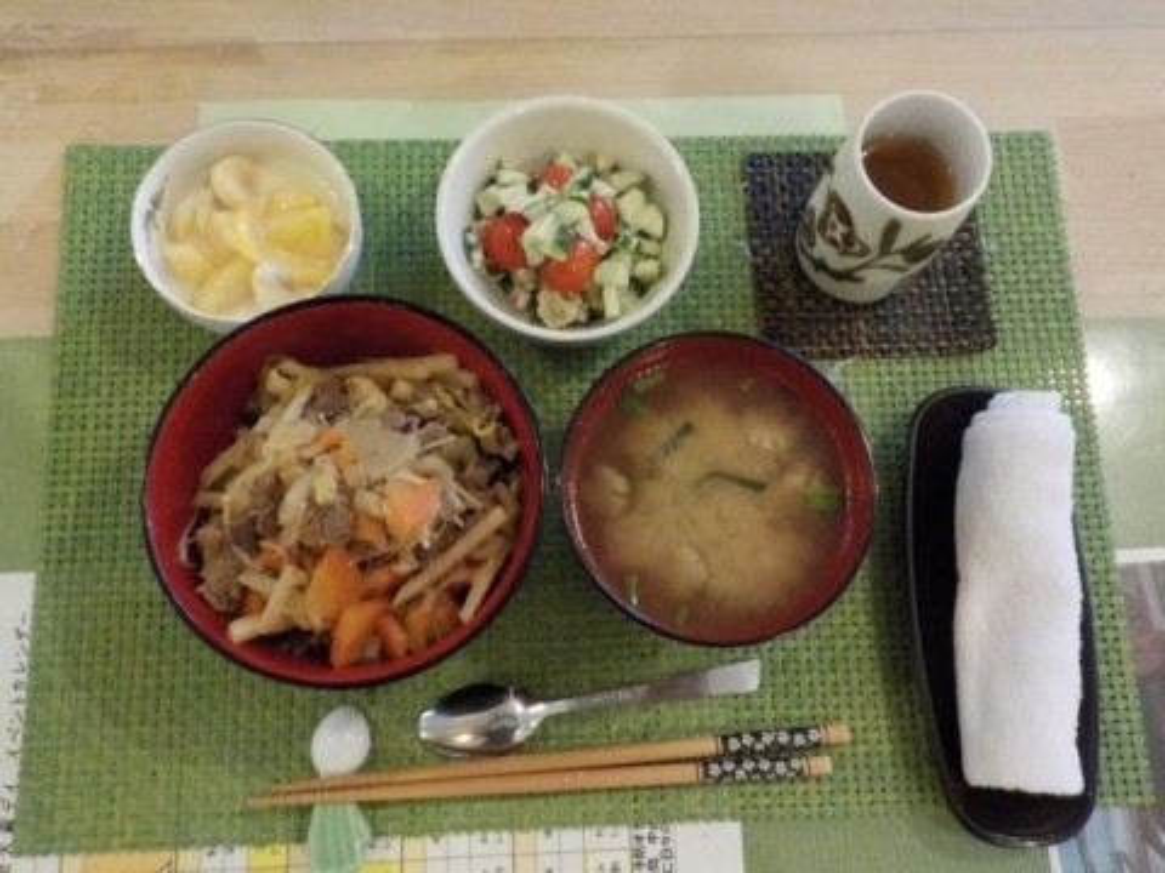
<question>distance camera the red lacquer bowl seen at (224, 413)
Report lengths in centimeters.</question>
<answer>It's 62.3 centimeters away.</answer>
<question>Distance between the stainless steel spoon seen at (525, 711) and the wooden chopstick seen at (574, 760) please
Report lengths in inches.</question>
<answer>The distance is about 1.0 inches.</answer>
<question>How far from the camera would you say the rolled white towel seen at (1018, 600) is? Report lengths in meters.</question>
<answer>About 0.626 meters from the camera.</answer>
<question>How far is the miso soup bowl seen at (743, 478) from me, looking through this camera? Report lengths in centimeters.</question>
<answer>Depth: 62.9 centimeters.</answer>
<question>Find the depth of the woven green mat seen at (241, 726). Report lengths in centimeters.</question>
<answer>Looks like 64.0 centimeters.</answer>
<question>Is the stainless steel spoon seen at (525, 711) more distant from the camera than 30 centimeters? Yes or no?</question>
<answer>yes</answer>
